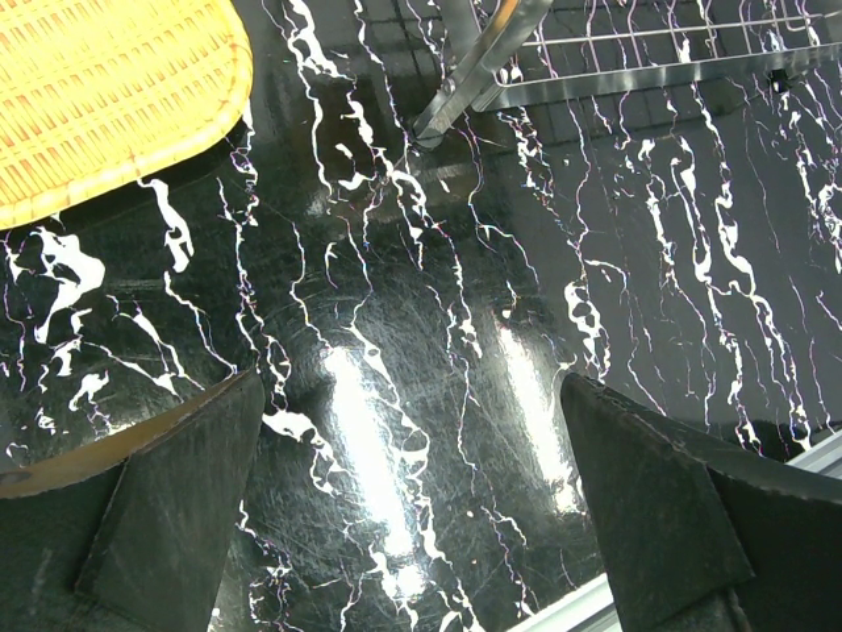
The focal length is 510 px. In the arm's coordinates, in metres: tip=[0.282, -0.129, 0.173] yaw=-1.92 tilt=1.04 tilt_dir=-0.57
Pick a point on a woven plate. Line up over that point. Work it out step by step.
Woven plate: pixel (119, 88)
Going straight down, the gripper lands at: (320, 387)
Gap right in the image ≈ -0.115 m
Gap up in the image ≈ 0.154 m
Image right, in the arm's axes = (cos(yaw), sin(yaw)) = (cos(-1.92), sin(-1.92)) = (-0.342, -0.940)
Image up, in the arm's axes = (-sin(yaw), cos(yaw)) = (0.940, -0.342)
Move = gap right × image right + gap up × image up = -0.115 × (-0.342, -0.940) + 0.154 × (0.940, -0.342) = (0.184, 0.055) m
Target = tip + move = (0.282, -0.129) + (0.184, 0.055) = (0.466, -0.074) m
Distance to move = √(0.184² + 0.055²) = 0.192 m
Already lined up (within 0.02 m)? 0.192 ≥ 0.02, so no
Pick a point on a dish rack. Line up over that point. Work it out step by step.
Dish rack: pixel (583, 42)
Going straight down, the gripper lands at: (320, 387)
Gap right in the image ≈ 0.192 m
Gap up in the image ≈ 0.268 m
Image right, in the arm's axes = (cos(yaw), sin(yaw)) = (cos(-1.92), sin(-1.92)) = (-0.342, -0.940)
Image up, in the arm's axes = (-sin(yaw), cos(yaw)) = (0.940, -0.342)
Move = gap right × image right + gap up × image up = 0.192 × (-0.342, -0.940) + 0.268 × (0.940, -0.342) = (0.186, -0.272) m
Target = tip + move = (0.282, -0.129) + (0.186, -0.272) = (0.468, -0.401) m
Distance to move = √(0.186² + (-0.272)²) = 0.330 m
Already lined up (within 0.02 m)? 0.330 ≥ 0.02, so no
